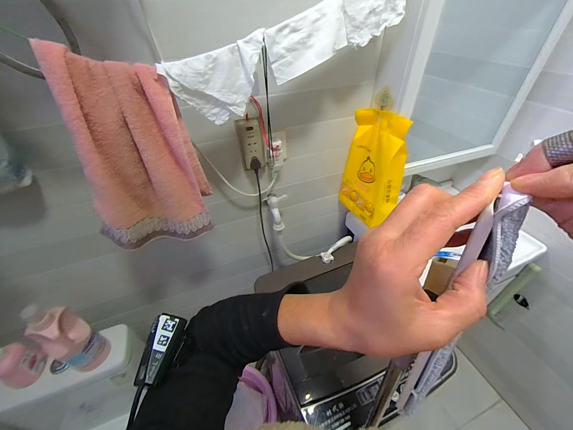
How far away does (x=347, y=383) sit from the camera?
2.102 feet

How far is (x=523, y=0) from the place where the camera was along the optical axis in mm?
797

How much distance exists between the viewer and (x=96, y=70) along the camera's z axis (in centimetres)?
39.4

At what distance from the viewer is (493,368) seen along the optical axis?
4.121ft

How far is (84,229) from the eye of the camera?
0.904m

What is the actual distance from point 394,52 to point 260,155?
44.9 cm

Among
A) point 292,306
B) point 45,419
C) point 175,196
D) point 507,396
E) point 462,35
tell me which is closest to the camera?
point 292,306

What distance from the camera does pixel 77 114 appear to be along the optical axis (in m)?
0.399

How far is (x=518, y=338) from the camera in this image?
1109 mm

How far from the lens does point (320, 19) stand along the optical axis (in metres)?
0.506

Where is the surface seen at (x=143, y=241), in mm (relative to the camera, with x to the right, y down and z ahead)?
(-337, 63, 585)

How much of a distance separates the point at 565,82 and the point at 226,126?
3.519ft

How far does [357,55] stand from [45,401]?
4.398 ft

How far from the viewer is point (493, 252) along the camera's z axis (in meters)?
0.156

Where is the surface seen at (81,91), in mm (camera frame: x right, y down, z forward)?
(-327, -197, 397)

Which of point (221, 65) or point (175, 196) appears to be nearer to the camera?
point (221, 65)

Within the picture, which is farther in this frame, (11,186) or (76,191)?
(76,191)

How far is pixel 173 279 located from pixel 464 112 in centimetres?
147.7

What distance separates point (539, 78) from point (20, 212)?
154.3 cm

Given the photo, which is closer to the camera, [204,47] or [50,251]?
[204,47]

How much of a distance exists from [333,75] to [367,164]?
0.295 metres

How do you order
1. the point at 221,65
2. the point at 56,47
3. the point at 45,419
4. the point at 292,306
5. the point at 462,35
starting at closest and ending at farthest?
the point at 292,306
the point at 56,47
the point at 221,65
the point at 45,419
the point at 462,35

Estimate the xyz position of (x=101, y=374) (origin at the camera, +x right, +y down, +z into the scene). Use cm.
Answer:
(-60.6, 52.4, 81.7)
